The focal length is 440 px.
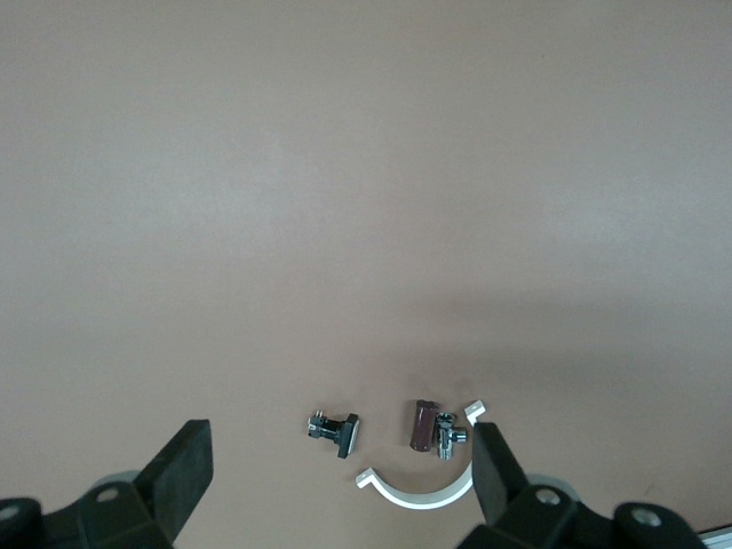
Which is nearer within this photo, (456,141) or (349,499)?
(456,141)

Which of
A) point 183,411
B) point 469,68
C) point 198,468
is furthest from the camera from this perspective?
point 183,411

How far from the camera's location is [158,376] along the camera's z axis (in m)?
0.595

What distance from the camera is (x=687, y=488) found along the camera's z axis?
613 mm

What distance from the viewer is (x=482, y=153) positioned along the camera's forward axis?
571mm

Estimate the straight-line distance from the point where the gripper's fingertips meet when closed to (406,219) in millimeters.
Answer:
441

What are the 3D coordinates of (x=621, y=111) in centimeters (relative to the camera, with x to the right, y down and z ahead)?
(32.6, -21.7, 56.8)

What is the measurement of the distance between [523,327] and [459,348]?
0.294 feet

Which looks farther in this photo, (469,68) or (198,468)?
(469,68)

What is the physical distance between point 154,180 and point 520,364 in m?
0.540

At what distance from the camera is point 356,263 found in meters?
0.583

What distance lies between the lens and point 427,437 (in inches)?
22.77

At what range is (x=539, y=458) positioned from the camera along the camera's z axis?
0.607 meters

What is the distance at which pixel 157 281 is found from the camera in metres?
0.583

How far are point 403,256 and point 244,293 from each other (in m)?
0.215

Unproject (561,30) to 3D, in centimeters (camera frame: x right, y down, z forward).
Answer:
(24.4, -31.7, 55.9)

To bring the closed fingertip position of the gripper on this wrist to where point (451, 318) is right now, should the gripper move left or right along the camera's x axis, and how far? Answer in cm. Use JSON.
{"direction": "right", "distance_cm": 11.9}

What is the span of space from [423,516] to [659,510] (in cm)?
58.7

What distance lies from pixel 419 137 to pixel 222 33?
0.282 m

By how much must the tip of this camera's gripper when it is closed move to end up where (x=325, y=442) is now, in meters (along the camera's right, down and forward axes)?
(-0.050, 0.160, 0.439)

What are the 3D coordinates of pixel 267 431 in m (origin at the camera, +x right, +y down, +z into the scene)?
(-0.140, 0.207, 0.602)

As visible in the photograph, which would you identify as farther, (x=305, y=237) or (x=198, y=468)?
(x=305, y=237)

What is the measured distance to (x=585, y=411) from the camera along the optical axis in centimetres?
60.2

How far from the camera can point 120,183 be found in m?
0.572

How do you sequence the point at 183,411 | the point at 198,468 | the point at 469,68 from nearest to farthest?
the point at 198,468 → the point at 469,68 → the point at 183,411

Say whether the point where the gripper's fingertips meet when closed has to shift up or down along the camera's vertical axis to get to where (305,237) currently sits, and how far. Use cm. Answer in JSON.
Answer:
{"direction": "up", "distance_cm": 11.7}

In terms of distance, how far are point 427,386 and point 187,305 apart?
338 millimetres
